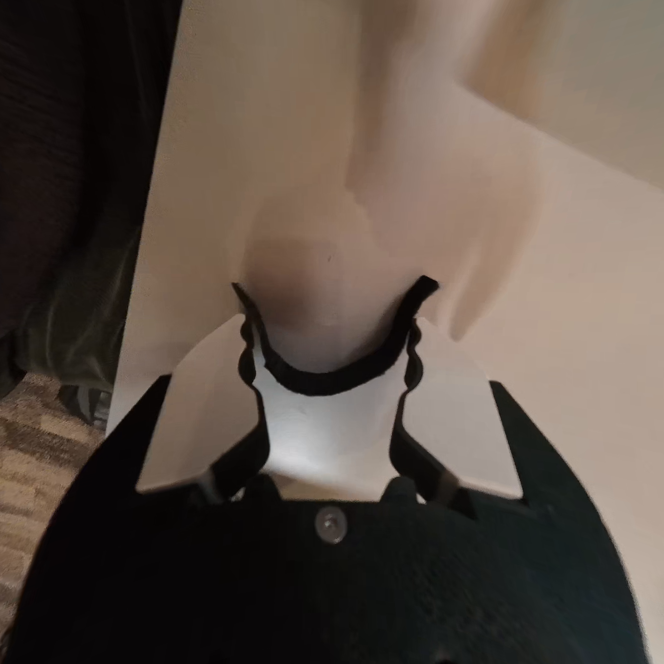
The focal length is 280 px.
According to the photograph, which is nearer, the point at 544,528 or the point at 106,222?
the point at 544,528

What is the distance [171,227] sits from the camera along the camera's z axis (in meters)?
0.131

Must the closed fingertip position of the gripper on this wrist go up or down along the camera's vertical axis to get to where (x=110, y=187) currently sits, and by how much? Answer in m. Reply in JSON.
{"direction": "up", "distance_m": 0.077}

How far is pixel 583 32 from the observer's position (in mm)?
108

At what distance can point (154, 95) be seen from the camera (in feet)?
0.509

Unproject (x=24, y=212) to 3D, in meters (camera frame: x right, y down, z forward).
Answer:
(-0.155, -0.060, 0.141)

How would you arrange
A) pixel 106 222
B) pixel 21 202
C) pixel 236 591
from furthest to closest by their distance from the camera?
1. pixel 106 222
2. pixel 21 202
3. pixel 236 591

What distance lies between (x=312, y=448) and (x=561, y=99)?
0.209 metres

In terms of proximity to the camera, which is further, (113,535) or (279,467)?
(279,467)

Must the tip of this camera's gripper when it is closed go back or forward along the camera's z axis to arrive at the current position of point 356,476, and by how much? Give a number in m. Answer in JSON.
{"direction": "forward", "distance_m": 0.036}

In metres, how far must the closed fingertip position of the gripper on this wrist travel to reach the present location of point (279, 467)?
0.105

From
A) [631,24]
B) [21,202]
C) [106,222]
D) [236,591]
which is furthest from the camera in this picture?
[106,222]

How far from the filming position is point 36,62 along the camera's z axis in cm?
11.8

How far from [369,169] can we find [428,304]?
7.0 centimetres

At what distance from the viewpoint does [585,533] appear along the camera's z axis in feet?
0.176

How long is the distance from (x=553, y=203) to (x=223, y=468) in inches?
6.64

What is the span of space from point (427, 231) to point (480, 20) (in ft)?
0.252

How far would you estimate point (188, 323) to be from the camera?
14.7 centimetres

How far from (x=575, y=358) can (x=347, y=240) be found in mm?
141

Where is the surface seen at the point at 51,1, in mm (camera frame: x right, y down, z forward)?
(-119, -140, 118)

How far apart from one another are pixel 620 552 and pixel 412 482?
0.905 feet

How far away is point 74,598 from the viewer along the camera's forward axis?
1.74 inches

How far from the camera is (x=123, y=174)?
16.1 centimetres

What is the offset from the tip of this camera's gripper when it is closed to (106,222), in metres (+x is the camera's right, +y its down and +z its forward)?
(-0.137, -0.059, 0.024)

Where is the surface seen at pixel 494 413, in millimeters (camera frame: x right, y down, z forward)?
(46, 23, 79)

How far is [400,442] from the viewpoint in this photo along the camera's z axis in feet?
0.239

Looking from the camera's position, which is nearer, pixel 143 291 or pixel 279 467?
pixel 143 291
